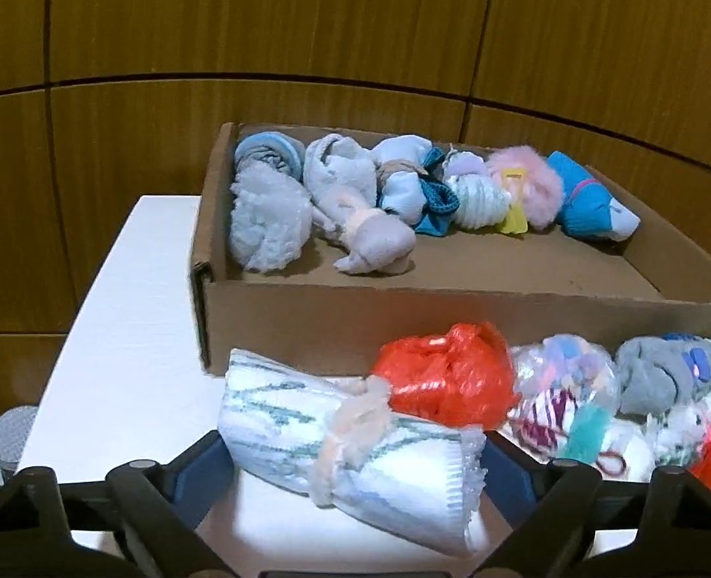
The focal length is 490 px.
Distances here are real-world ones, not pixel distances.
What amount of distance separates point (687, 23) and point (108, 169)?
0.52 metres

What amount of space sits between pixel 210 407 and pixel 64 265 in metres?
0.27

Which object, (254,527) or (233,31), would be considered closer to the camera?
(254,527)

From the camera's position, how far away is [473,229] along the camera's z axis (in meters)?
0.31

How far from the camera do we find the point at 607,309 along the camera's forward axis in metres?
0.19

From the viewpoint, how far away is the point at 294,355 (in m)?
0.18

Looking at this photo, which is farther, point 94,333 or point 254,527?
point 94,333

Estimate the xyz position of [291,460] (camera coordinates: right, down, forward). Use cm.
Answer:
(-1.7, 4.6, 12.4)

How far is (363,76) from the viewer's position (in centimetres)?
32.4

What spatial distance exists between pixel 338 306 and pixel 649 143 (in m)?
0.39

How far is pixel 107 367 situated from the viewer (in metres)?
0.18

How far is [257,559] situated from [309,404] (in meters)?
0.05

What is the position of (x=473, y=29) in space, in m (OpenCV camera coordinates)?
(0.088, -0.194, 0.317)

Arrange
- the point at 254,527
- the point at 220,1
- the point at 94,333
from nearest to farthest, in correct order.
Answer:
the point at 254,527, the point at 94,333, the point at 220,1

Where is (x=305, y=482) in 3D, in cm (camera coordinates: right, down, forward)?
(-1.4, 5.3, 12.5)

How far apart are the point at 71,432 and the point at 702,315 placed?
0.29m

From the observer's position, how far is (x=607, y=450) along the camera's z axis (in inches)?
5.42

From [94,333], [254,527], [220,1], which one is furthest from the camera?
[220,1]

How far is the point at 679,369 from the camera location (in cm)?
16.7

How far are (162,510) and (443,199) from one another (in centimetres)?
25.3

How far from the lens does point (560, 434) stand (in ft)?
0.49

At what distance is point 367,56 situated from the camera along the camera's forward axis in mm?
317

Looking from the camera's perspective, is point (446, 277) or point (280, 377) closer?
point (280, 377)
